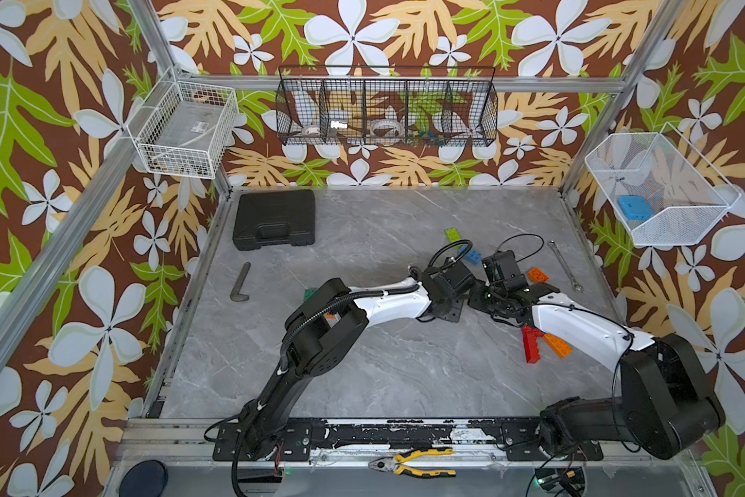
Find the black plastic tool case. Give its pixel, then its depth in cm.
(258, 222), 105.9 cm
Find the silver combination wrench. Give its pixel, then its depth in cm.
(551, 241), 108.6 cm
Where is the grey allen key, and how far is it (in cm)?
(235, 295), 96.9 cm
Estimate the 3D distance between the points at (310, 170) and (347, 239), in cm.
29.1
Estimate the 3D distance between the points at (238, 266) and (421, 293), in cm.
60.9
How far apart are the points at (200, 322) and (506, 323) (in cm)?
75.6
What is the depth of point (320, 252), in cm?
106.8
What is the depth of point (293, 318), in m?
0.558
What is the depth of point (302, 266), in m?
1.043
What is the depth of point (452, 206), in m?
1.194
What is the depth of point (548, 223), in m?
1.151
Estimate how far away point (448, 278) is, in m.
0.741
